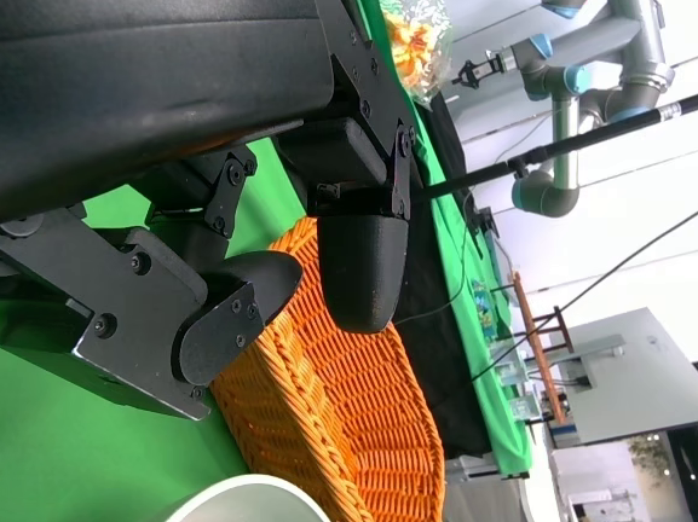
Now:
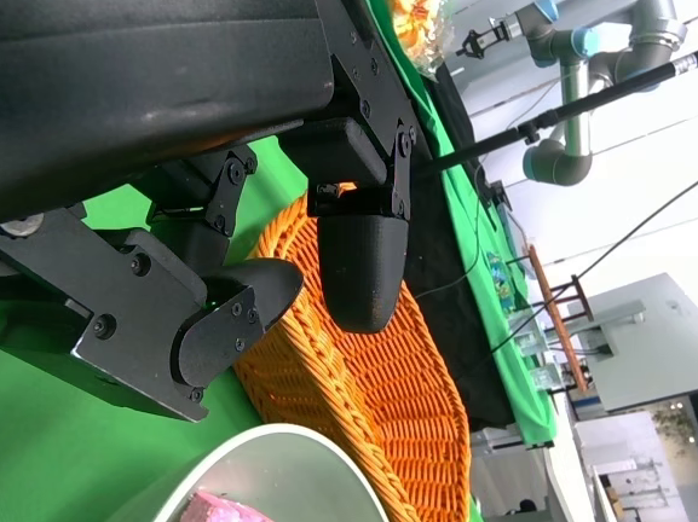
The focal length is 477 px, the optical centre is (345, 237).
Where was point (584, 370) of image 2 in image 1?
[563, 398]
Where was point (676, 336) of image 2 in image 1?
[654, 372]
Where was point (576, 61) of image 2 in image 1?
[567, 96]
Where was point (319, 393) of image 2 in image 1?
[298, 428]
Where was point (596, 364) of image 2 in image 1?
[575, 395]
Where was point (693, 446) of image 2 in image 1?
[668, 479]
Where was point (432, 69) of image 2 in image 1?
[427, 98]
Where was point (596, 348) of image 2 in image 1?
[576, 379]
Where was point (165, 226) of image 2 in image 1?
on the gripper
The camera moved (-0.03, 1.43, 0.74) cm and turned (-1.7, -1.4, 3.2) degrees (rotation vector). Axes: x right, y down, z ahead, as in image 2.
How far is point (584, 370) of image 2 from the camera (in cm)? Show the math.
Same point in image 1: (563, 398)
Lens distortion: small
With the camera's turn undone = (563, 398) rotated by (1.7, 1.4, -3.2) degrees = (583, 371)
Disparity in x = 583 - 584 = -1 px, too small to triangulate
Estimated depth ≈ 140.8 cm
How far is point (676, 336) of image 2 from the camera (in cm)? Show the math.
Same point in image 1: (654, 372)
Lens distortion: small
With the camera's turn undone = (654, 372) rotated by (1.7, 1.4, -3.2) degrees = (675, 341)
Disparity in y = 341 - 336 = 5 px, too small to triangulate
Estimated depth ≈ 130.7 cm
